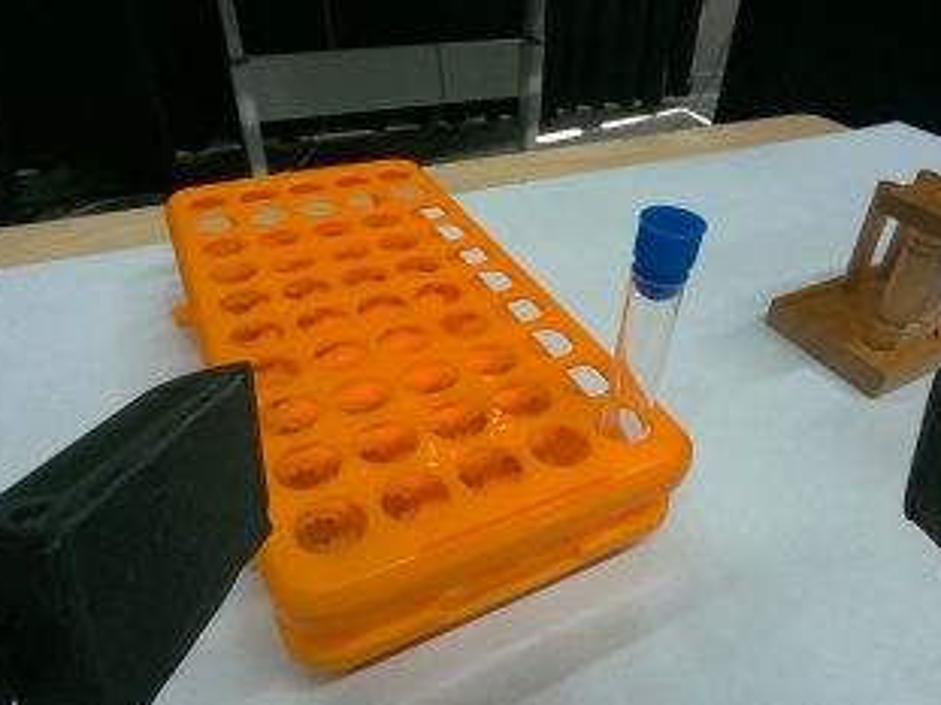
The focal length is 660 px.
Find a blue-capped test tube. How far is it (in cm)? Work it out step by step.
Location: (673, 228)
Edges: (622, 316), (674, 331)
Size in pixels = sqrt((674 - 622)**2 + (331 - 316)**2) = 54 px
Physical size ~ 1.4 cm
Distance = focal length * physical size / size in pixels = 660 * 1.4 / 54 = 17.1 cm
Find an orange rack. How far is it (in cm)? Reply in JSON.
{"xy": [455, 485], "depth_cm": 17.8}
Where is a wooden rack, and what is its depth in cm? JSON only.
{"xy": [842, 319], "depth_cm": 31.6}
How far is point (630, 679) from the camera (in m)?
0.188
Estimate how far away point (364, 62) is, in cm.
161.3
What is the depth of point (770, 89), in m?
1.404
